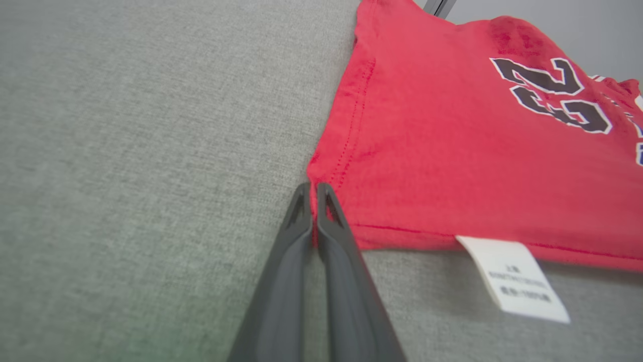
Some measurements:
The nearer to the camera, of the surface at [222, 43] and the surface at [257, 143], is the surface at [257, 143].
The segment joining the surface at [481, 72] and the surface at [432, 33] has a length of 2.4 inches.
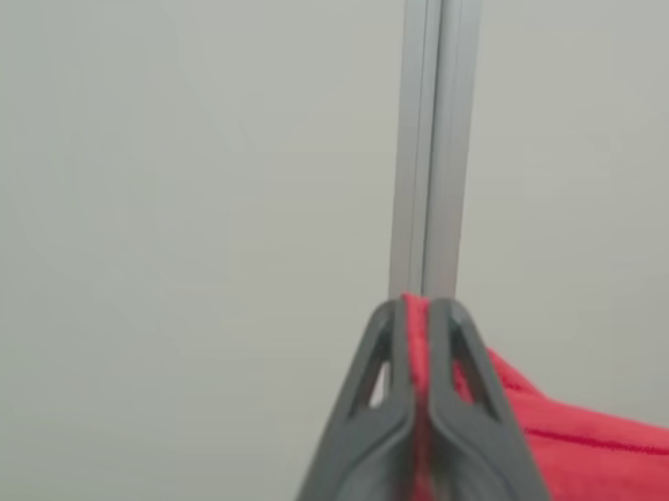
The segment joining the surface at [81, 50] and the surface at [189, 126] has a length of 3.8 inches.
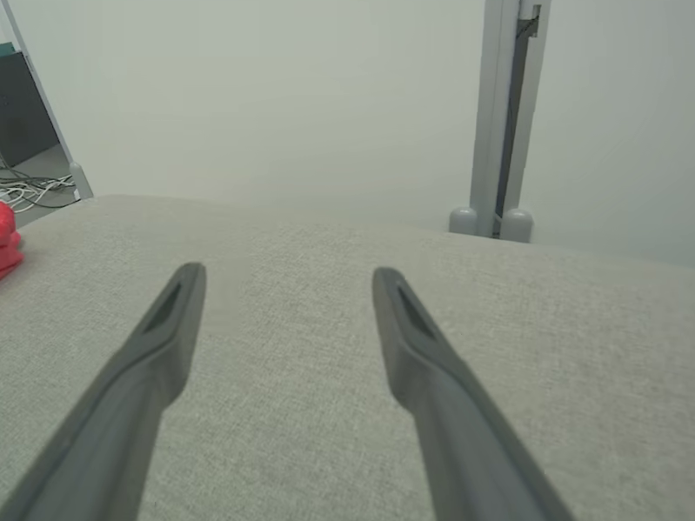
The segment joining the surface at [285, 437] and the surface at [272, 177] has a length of 24.8 inches.
